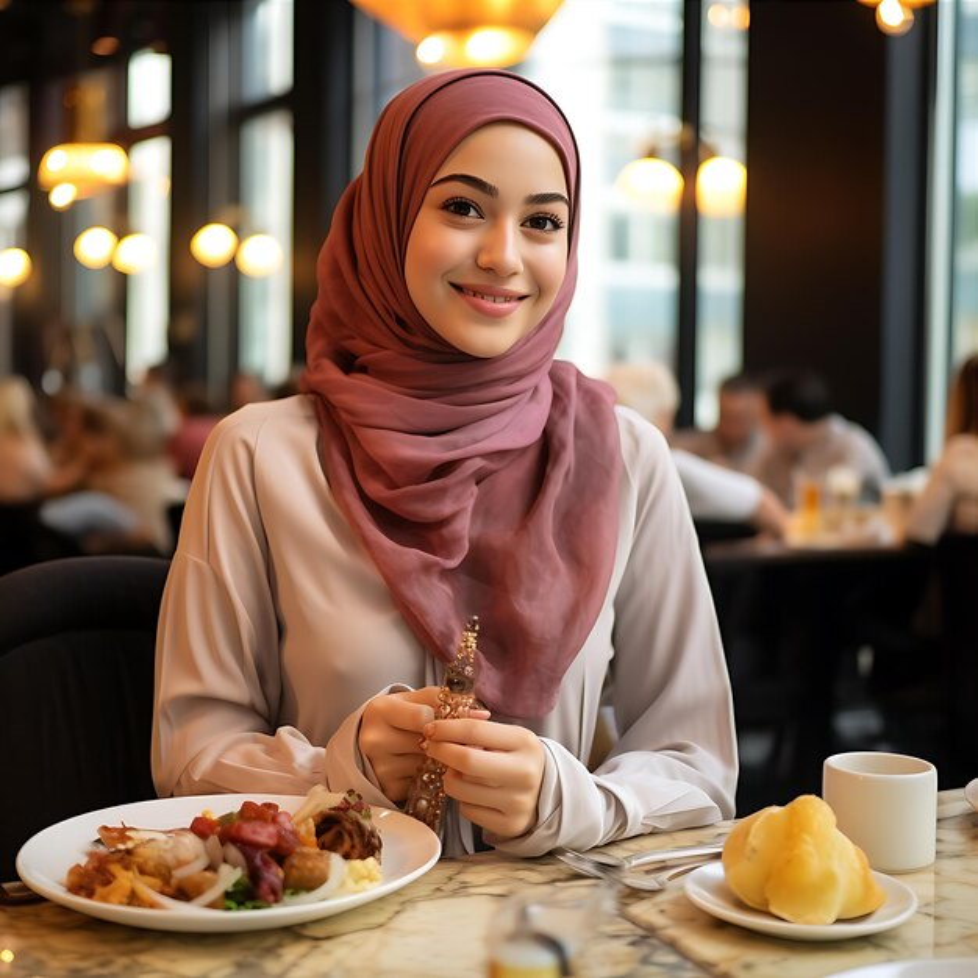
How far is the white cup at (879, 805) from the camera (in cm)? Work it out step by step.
Opposite edges: (879, 752), (879, 871)
Real size across the view: about 9.6 cm
Size in pixels = 871 - 752 = 119 px
Focal length: about 1450 px
Depth = focal length * real size / size in pixels = 1450 * 9.6 / 119 = 117.0 cm
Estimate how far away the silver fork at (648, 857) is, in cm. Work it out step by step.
Opposite edges: (559, 860), (722, 850)
Real size across the view: about 13.4 cm
Size in pixels = sqrt((722 - 559)^2 + (860 - 850)^2) = 163 px
Depth = focal length * real size / size in pixels = 1450 * 13.4 / 163 = 119.2 cm
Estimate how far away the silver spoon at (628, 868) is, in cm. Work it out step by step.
Opposite edges: (558, 859), (720, 851)
Real size across the view: about 13.0 cm
Size in pixels = sqrt((720 - 558)^2 + (859 - 851)^2) = 162 px
Depth = focal length * real size / size in pixels = 1450 * 13.0 / 162 = 116.4 cm
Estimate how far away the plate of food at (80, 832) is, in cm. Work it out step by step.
Opposite edges: (15, 863), (436, 863)
Real size across the view: about 29.4 cm
Size in pixels = 436 - 15 = 421 px
Depth = focal length * real size / size in pixels = 1450 * 29.4 / 421 = 101.3 cm
